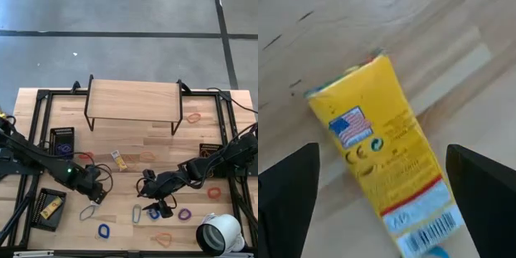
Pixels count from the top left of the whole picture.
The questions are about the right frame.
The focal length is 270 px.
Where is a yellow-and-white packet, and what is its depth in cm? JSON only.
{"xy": [388, 158], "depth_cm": 11.1}
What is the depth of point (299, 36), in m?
0.107
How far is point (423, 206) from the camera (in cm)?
12.2
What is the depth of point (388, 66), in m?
0.103
